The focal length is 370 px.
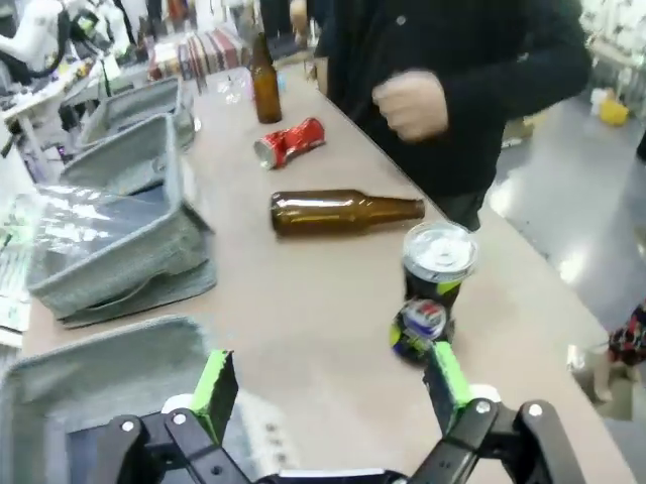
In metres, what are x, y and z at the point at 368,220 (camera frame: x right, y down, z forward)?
(0.055, -0.035, 0.443)

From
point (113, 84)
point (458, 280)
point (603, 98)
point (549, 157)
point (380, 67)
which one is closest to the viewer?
point (458, 280)

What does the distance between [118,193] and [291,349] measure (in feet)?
1.376

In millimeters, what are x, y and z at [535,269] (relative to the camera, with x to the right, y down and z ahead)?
(954, 93, 1452)

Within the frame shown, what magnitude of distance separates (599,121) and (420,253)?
3.728 m

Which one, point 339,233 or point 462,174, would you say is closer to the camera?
point 339,233

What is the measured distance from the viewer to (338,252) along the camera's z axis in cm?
43.9

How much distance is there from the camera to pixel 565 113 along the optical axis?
2704 mm

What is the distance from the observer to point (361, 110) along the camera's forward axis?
0.721 meters

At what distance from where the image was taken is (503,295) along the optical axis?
37.6cm

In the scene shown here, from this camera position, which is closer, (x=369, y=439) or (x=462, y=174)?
(x=369, y=439)

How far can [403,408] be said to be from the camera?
29.4 cm

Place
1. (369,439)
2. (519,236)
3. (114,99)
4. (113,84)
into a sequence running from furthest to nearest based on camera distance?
(113,84) → (519,236) → (114,99) → (369,439)

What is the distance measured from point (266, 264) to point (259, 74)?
0.427 m

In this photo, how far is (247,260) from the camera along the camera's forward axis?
1.436 ft

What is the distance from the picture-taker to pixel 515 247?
1562 millimetres

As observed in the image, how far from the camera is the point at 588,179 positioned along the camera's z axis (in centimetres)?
193.9

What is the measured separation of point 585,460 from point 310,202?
41.5cm

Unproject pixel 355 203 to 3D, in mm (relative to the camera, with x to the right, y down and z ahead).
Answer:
(39, -56, 438)

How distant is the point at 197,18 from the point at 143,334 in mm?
4564

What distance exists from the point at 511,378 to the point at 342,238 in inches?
10.18

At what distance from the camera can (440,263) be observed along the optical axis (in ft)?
0.801

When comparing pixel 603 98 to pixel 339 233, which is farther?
pixel 603 98
